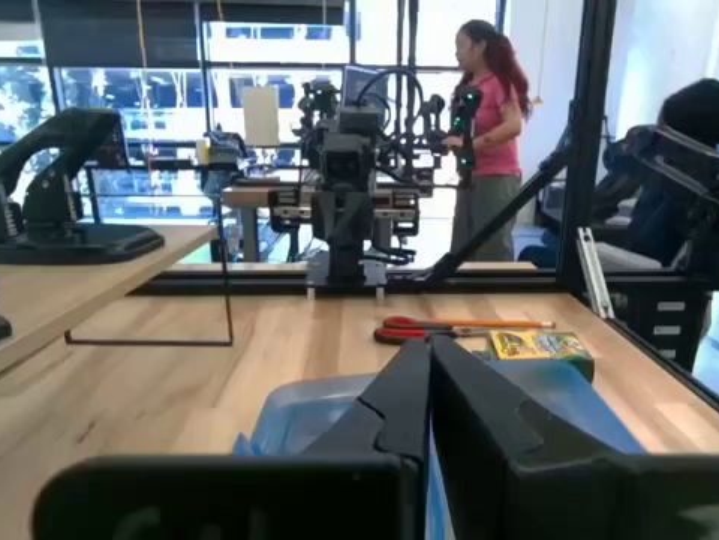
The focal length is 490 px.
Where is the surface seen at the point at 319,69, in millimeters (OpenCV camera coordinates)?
(-278, -1416, 3460)

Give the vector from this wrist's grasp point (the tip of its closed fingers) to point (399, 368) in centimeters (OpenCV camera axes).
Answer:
(-0.8, -0.3, -2.2)

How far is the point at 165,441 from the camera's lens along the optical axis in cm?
41.9

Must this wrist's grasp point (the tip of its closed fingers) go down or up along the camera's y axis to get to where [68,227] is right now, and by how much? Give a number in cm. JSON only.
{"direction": "up", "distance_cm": 6.0}

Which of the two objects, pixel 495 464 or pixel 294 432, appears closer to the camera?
pixel 495 464

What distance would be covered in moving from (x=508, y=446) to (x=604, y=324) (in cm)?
67.6

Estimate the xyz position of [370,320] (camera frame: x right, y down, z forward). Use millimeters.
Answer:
(16, 70, 679)

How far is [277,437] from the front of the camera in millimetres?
411

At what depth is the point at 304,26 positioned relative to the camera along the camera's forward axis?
3.393 m

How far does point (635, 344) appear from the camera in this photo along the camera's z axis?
0.593 meters

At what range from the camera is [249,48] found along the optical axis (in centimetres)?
342.0

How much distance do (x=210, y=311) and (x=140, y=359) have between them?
0.514 feet

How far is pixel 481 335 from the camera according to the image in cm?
62.0

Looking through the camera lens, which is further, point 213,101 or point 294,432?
point 213,101

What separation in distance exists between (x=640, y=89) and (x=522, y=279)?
349.7 cm

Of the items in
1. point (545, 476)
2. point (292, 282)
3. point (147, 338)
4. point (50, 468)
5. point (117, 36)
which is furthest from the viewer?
point (117, 36)

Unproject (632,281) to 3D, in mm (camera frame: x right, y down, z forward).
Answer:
(447, 18, 770)

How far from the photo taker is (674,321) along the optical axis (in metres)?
0.786

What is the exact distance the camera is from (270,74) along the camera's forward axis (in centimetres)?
346.4

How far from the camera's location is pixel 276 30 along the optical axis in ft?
11.141

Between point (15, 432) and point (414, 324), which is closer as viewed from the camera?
point (15, 432)

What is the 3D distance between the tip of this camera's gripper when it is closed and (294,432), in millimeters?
348

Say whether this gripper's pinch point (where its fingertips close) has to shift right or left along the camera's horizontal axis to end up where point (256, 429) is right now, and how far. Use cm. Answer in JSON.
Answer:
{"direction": "left", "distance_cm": 10.2}

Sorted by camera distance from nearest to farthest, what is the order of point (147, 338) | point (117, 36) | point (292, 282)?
1. point (147, 338)
2. point (292, 282)
3. point (117, 36)

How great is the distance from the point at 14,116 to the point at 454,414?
438.3 cm

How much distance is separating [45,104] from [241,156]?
1.574 metres

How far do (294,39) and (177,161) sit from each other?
117.6 cm
